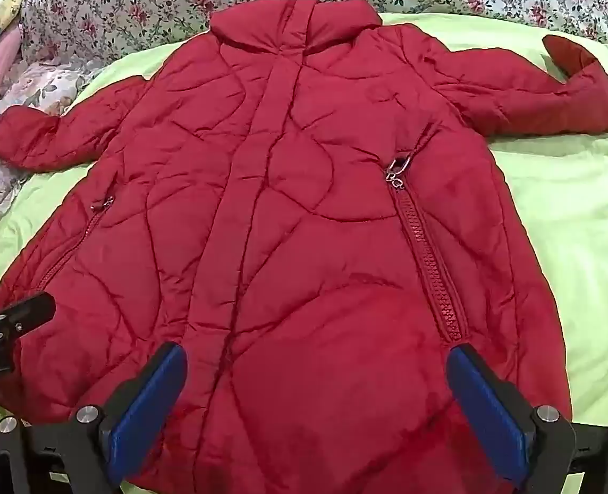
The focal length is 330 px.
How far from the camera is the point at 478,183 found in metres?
0.214

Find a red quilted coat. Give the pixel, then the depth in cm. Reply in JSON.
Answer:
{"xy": [286, 227], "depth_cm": 26.1}

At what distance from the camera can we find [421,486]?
0.106 metres

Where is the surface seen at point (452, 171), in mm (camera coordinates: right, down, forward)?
(116, -60, 234)

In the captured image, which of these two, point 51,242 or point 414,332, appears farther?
point 51,242

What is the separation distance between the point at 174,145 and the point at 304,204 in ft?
0.623

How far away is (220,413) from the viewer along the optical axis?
189 millimetres

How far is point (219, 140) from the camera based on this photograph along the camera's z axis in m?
0.341

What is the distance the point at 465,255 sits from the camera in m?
0.188

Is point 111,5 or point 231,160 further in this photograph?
point 111,5

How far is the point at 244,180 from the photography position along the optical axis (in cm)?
30.0

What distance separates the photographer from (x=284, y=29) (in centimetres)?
41.9

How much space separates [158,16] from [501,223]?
0.691 meters

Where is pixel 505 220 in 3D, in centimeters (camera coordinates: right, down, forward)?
(13.1, -1.8, 18.4)

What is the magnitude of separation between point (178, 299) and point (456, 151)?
0.265m

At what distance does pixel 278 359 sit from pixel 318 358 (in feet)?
0.093

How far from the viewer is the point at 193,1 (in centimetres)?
47.3
